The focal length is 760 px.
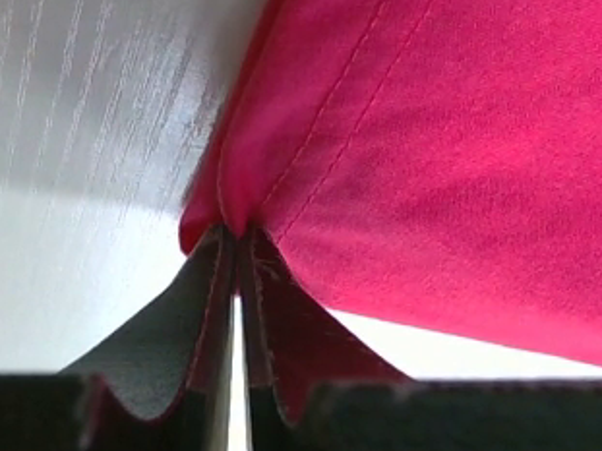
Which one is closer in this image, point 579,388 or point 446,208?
point 579,388

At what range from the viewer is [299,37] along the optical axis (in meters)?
0.117

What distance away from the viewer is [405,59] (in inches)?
4.67

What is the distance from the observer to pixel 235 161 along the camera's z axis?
0.440 ft

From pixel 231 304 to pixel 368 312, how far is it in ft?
0.194

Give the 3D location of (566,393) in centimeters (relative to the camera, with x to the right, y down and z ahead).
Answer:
(1.1, 0.7, 3.4)

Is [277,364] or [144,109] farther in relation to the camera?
[144,109]

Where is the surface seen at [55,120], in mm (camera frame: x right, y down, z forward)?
(-46, -19, 137)

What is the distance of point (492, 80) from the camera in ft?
0.397

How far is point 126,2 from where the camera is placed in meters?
0.117

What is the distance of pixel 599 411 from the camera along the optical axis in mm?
34

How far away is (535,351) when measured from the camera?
0.176m

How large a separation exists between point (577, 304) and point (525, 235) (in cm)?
2.1

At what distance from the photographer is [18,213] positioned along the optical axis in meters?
0.158

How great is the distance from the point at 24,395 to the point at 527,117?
10.8 cm

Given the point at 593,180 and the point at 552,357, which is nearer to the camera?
the point at 593,180

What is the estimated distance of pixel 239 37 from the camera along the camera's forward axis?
0.122 metres

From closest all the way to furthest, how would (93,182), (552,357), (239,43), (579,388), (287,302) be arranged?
(579,388), (287,302), (239,43), (93,182), (552,357)

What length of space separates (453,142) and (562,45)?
23 millimetres

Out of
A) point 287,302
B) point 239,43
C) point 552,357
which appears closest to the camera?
point 287,302

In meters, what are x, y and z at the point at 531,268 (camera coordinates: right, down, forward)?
(0.043, 0.008, 0.147)

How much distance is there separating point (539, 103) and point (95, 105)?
0.076 m
